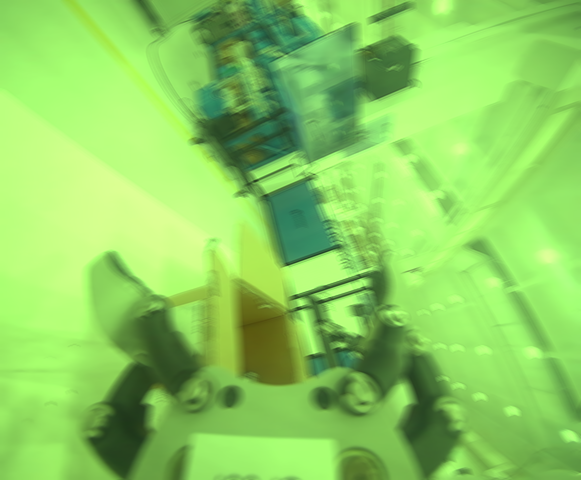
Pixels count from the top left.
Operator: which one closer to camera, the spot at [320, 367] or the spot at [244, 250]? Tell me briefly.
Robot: Pretty sure it's the spot at [244, 250].
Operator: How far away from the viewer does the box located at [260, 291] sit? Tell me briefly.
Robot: I'd estimate 0.42m.
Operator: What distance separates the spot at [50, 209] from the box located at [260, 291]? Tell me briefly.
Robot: Around 0.34m.
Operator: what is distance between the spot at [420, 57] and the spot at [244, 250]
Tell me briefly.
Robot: Approximately 4.45m.
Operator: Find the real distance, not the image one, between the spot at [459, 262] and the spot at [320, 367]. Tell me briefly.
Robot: Approximately 4.36m.
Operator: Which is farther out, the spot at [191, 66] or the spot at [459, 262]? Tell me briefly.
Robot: My answer is the spot at [459, 262].
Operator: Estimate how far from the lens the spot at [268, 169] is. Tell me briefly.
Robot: Estimated at 3.67m.
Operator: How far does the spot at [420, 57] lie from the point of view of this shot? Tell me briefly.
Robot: The camera is 3.04m from the spot at [420, 57].
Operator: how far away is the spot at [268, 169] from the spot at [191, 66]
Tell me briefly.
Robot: It's about 1.82m.
